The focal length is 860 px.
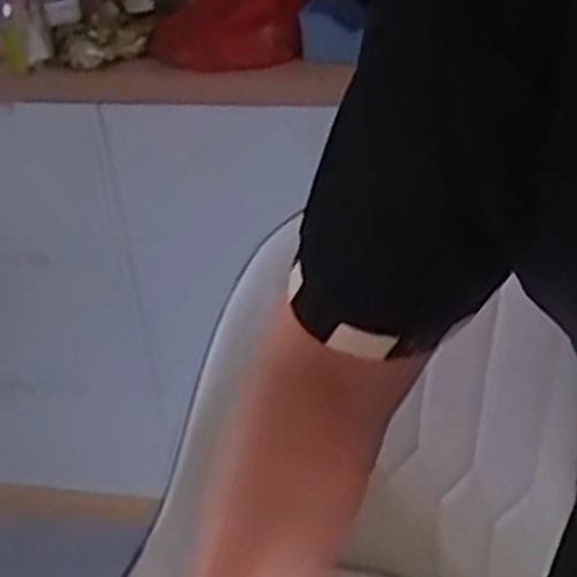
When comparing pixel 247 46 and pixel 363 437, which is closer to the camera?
pixel 363 437

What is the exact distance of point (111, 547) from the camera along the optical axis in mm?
1833

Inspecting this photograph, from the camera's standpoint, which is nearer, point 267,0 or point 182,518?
point 182,518

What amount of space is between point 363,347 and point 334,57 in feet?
2.945

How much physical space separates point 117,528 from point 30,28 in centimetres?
108.4

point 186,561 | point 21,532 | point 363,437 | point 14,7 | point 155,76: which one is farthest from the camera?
point 21,532

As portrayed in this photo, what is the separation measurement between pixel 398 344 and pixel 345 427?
0.214ft

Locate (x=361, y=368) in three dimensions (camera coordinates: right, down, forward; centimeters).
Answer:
(3.6, 3.9, 42.0)

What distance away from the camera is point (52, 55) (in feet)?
4.185

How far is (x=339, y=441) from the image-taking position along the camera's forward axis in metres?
0.423

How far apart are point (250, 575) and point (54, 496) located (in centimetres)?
148.6

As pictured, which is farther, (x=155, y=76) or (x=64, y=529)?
(x=64, y=529)

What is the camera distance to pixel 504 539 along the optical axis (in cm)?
84.2

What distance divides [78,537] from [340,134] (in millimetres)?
1630

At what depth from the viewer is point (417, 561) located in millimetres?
898

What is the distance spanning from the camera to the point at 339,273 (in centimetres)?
37.5

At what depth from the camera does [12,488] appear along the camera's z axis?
1.747 m

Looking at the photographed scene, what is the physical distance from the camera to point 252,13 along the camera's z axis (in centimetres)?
121.6

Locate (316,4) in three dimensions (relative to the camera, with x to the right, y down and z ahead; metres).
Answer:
(0.039, -0.393, 1.193)

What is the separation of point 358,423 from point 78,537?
1534 millimetres

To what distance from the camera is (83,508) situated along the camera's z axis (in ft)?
6.032

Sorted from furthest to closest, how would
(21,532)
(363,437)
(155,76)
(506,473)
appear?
1. (21,532)
2. (155,76)
3. (506,473)
4. (363,437)

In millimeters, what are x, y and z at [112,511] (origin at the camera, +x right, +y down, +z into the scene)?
(-374, 475, 1858)
